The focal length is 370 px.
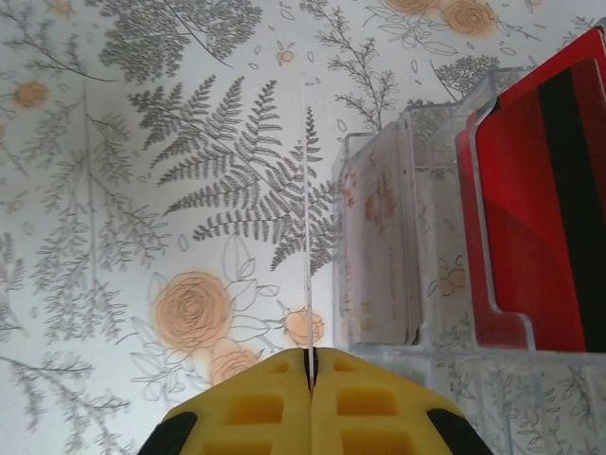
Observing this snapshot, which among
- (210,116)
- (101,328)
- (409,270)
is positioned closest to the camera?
(409,270)

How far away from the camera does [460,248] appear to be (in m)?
0.19

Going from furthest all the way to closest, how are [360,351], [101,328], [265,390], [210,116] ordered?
[210,116], [101,328], [360,351], [265,390]

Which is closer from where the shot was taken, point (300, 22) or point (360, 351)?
point (360, 351)

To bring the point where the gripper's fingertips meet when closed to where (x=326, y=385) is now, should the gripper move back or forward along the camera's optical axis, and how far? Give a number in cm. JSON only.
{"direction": "back", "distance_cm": 2.2}

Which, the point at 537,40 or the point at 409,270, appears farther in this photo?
the point at 537,40

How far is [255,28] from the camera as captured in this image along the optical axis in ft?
0.77

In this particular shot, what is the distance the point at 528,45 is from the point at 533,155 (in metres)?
0.14

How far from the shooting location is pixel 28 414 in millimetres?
177

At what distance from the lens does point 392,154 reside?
0.498ft

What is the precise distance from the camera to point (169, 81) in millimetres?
227

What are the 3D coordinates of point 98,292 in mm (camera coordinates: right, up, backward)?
(-109, -34, -192)

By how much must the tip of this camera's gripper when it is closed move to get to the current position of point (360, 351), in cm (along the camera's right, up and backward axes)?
(2.3, -1.9, -7.0)

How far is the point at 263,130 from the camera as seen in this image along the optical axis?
0.21 m

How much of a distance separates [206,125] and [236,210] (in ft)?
0.19

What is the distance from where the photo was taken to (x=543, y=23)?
0.23m

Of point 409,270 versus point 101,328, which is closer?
point 409,270

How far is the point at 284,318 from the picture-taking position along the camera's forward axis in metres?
0.18

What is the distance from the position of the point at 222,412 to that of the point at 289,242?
0.440 feet

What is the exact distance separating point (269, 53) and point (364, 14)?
6.6 centimetres

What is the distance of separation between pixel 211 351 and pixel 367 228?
0.10 m

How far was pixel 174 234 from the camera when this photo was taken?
199 millimetres

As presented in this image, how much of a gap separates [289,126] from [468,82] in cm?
10.9

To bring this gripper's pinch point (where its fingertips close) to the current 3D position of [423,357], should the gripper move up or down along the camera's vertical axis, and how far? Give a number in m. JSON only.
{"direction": "down", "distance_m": 0.027}

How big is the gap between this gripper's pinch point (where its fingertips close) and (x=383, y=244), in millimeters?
70

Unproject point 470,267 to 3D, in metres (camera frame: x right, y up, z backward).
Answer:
(0.062, -0.015, -0.139)

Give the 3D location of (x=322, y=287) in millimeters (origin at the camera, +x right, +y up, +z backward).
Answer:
(8, -30, -187)
